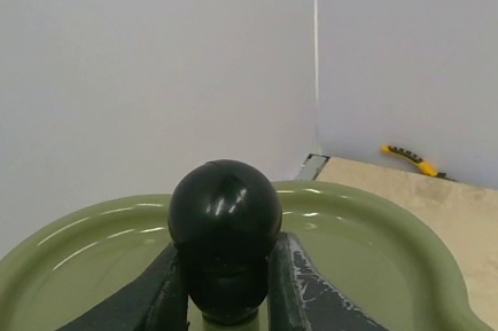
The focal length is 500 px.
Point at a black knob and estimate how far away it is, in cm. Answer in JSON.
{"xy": [224, 211], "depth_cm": 11.4}
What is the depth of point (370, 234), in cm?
21.0
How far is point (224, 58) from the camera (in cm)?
48.9
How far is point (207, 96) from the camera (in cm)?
47.2
